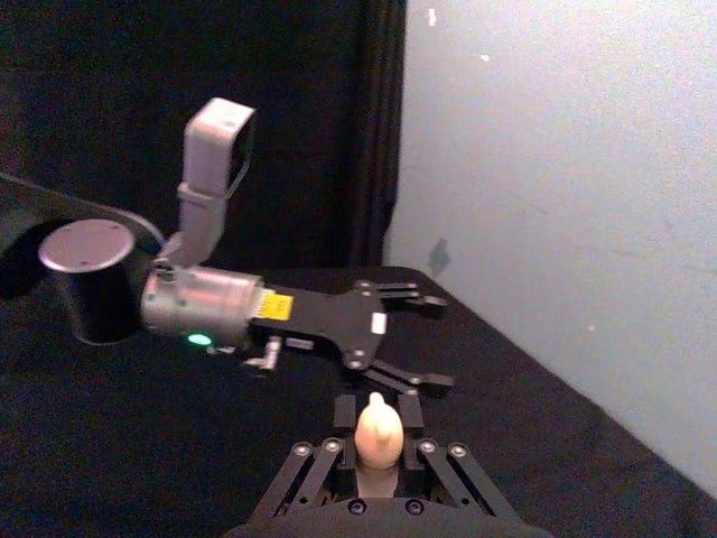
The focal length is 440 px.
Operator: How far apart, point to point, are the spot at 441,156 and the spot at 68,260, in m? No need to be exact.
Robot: 0.61 m
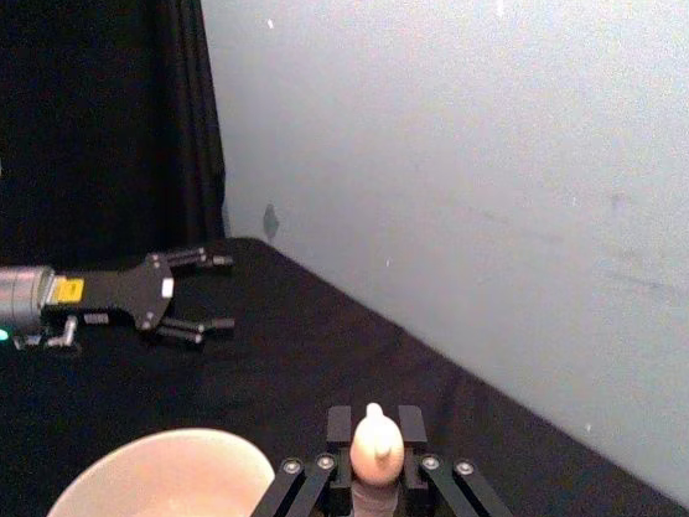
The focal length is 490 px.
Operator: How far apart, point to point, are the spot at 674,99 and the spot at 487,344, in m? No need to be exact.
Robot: 0.28 m
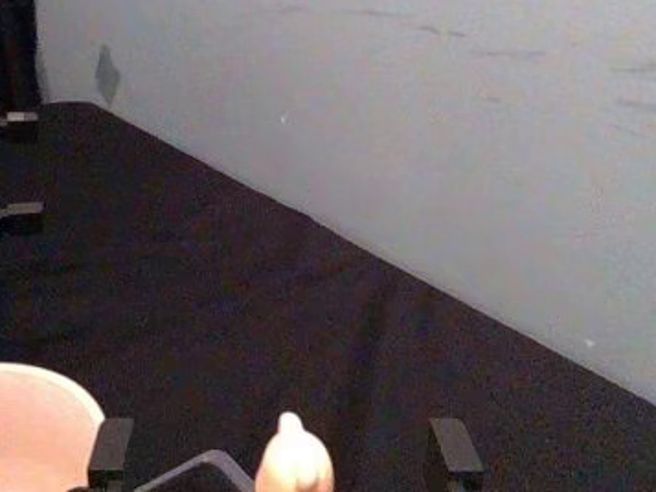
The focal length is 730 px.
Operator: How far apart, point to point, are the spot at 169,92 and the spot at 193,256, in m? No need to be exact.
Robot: 0.25 m
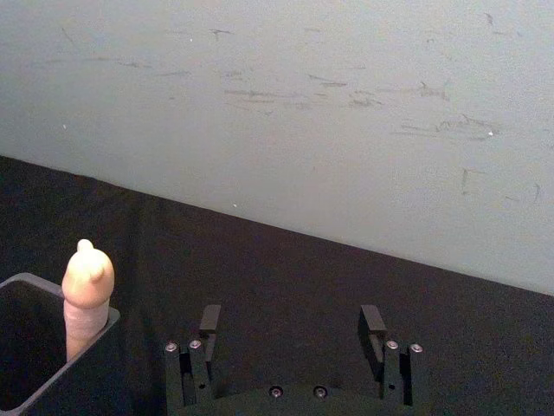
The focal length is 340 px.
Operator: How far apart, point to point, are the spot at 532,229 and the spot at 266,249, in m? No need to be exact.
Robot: 0.27 m
